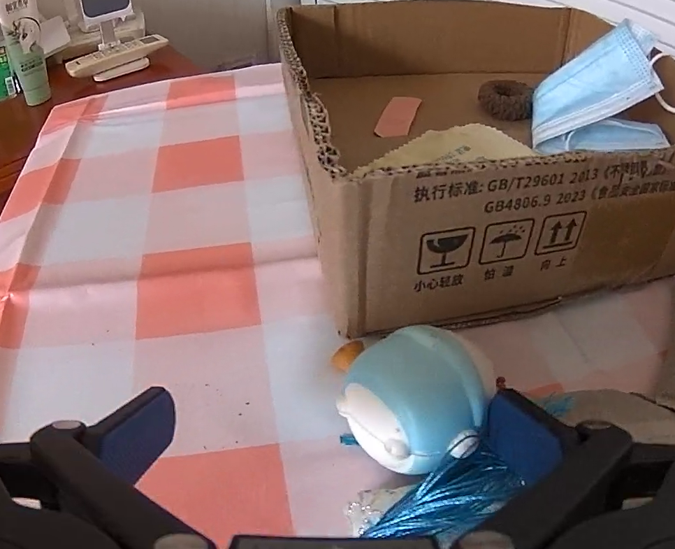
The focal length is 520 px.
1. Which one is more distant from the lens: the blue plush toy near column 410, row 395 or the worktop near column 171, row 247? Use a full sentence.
Given the blue plush toy near column 410, row 395 and the worktop near column 171, row 247, the farther one from the lens is the worktop.
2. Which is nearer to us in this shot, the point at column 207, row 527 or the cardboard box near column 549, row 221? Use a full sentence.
When the point at column 207, row 527 and the cardboard box near column 549, row 221 are compared by distance to the camera, the closer is the point at column 207, row 527.
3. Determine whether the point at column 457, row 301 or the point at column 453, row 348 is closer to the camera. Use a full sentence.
The point at column 457, row 301 and the point at column 453, row 348 differ in depth, and the closer of them is the point at column 453, row 348.
